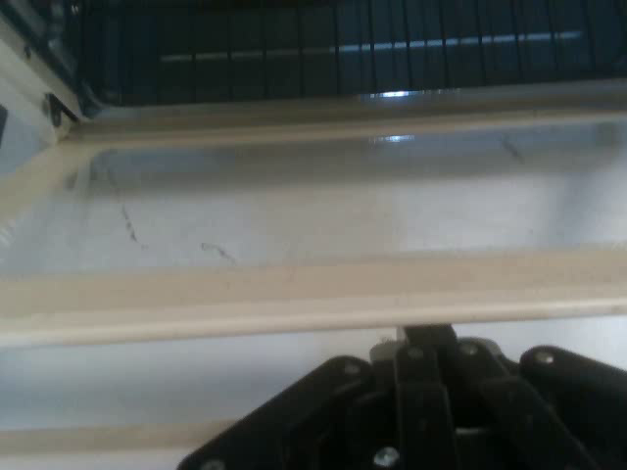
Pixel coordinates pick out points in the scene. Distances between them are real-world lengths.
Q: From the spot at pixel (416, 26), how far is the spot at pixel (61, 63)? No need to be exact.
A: 9 inches
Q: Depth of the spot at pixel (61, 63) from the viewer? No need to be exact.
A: 14 inches
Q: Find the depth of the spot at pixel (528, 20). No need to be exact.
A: 15 inches
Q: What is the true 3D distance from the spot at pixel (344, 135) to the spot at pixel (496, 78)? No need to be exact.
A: 4 inches
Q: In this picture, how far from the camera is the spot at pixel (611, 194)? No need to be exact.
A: 16 inches
